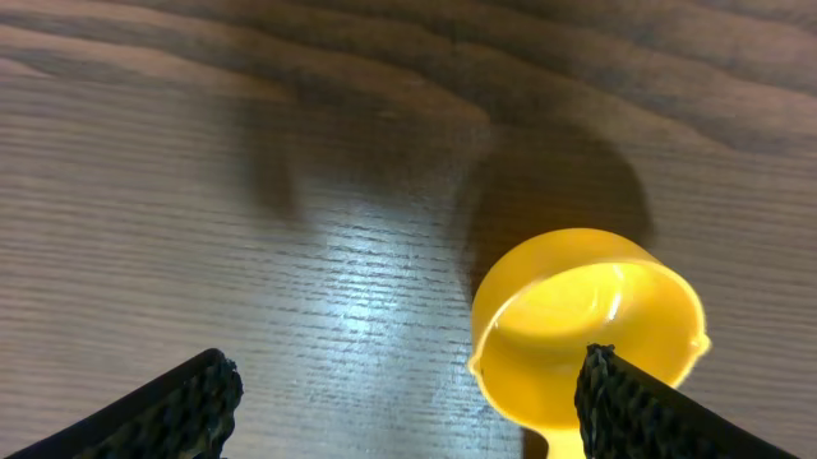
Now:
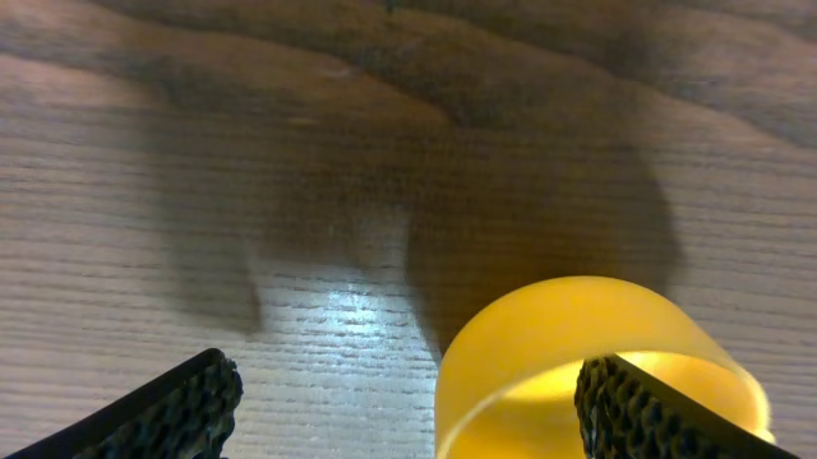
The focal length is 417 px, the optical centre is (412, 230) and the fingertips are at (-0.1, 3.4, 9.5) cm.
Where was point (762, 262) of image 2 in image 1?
[710, 232]
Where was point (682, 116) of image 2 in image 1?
[650, 123]
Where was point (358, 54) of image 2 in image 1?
[430, 70]
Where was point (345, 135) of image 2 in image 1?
[416, 126]
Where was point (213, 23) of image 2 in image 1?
[334, 45]
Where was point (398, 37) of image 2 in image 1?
[459, 61]
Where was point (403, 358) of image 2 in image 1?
[443, 299]
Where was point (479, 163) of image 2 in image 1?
[508, 150]
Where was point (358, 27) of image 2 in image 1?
[431, 52]
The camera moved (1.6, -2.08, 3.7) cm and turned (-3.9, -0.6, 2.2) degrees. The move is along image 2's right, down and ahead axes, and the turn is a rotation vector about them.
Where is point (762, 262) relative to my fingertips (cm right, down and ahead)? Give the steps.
Same point in image 1: (710, 232)
Lens distortion: small
Corrected for the turn = (710, 232) rotated by (3.9, 0.6, -2.2) degrees = (717, 192)
Parallax in y = 192 - 262 = -70 px
Pixels from centre = 192 - 230 = -38 px
Depth = (focal length * move down - pixels from centre * move ahead) / parallax = (417 * (-2.08) - (-38) * 3.7) / (-70) = (-867.36 - (-140.6)) / (-70) = -726.76 / (-70) = 10.4 cm
Right of the camera ~ 8.9 cm
Down from the camera ~ 0.8 cm
From the fingertips = (right, down, depth) - fingertips = (8.9, 0.8, 10.4) - (-0.1, 3.4, 9.5) = (9.0, -2.6, 0.9) cm
Between the fingers? no
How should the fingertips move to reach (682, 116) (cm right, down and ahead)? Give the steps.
Same point in image 1: (650, 123)
Lens distortion: small
Corrected for the turn = (650, 123) rotated by (3.9, 0.6, -2.2) degrees = (656, 82)
Parallax in y = 82 - 116 = -34 px
Pixels from centre = 82 - 230 = -148 px
Depth = (focal length * move down - pixels from centre * move ahead) / parallax = (417 * (-2.08) - (-148) * 3.7) / (-34) = (-867.36 - (-547.6)) / (-34) = -319.76 / (-34) = 9.4 cm
Right of the camera = (x - centre x) * depth / focal length = (682 - 412) * 9.4 / 417 = 6.1 cm
Down from the camera = (y - centre y) * depth / focal length = (116 - 230) * 9.4 / 417 = -2.6 cm
From the fingertips = (right, down, depth) - fingertips = (6.1, -2.6, 9.4) - (-0.1, 3.4, 9.5) = (6.2, -6.0, -0.1) cm
Between the fingers? no
